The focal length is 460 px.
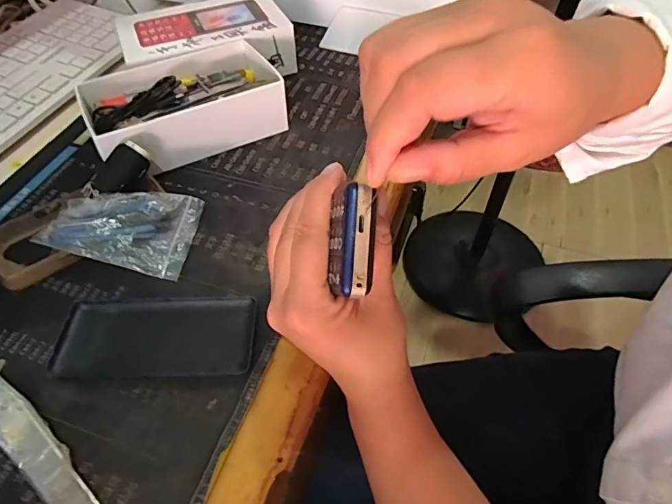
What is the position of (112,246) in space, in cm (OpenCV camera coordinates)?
(-16.4, -0.4, 33.4)

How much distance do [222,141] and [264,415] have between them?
258mm

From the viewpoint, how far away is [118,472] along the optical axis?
253 mm

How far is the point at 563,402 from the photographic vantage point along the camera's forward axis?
1.277ft

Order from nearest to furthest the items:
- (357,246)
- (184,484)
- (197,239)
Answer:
(357,246) → (184,484) → (197,239)

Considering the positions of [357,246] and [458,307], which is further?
[458,307]

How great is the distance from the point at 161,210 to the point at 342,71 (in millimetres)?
283

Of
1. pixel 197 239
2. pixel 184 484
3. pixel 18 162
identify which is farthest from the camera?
pixel 18 162

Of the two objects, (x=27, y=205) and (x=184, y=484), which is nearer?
(x=184, y=484)

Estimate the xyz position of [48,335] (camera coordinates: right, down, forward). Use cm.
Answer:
(-19.4, 5.7, 30.7)

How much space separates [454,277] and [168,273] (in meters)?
0.98

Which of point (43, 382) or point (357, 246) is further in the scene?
point (43, 382)

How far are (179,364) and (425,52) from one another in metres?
0.22

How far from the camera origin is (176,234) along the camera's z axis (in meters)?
0.35

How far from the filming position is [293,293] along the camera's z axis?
23.8 centimetres

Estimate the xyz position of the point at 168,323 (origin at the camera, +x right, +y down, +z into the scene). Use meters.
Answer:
(-0.111, 0.048, 0.304)

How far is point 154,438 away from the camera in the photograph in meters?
0.27

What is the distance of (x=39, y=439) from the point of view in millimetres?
260

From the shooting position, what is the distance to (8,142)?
1.410 feet

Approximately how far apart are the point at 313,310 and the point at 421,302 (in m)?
1.00

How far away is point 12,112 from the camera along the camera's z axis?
0.45 m

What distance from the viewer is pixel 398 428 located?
0.877ft

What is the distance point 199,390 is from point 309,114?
0.969ft
